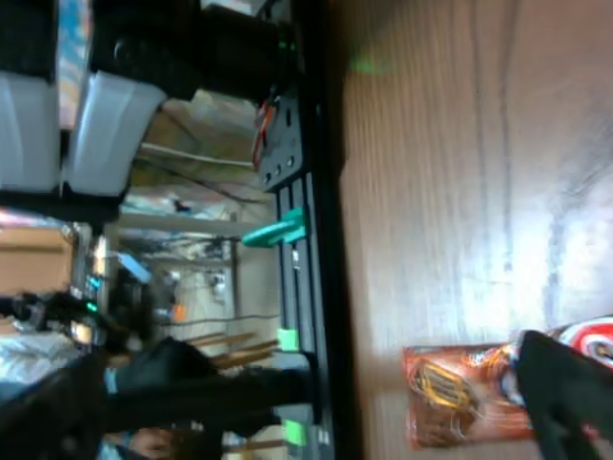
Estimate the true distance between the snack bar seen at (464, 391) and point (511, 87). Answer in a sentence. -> Taking depth into account, the snack bar seen at (464, 391) and point (511, 87) are 14.4 cm apart.
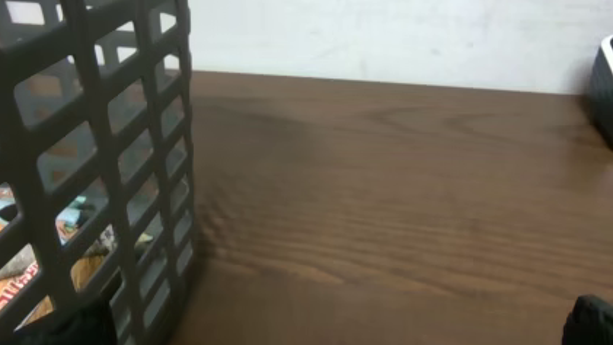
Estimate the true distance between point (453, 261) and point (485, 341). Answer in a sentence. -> Taking depth into account, point (453, 261) and point (485, 341) are 6.7 cm apart.
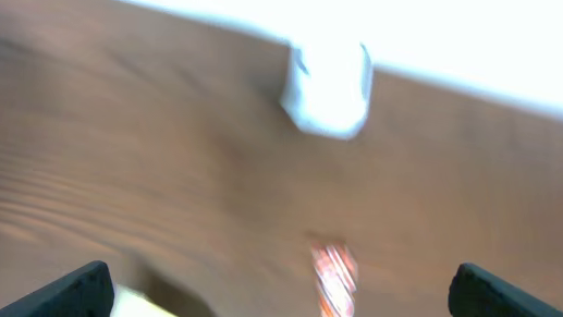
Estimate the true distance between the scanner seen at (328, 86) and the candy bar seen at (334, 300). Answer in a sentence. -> Taking depth into account, the scanner seen at (328, 86) and the candy bar seen at (334, 300) are 24.2 cm apart.
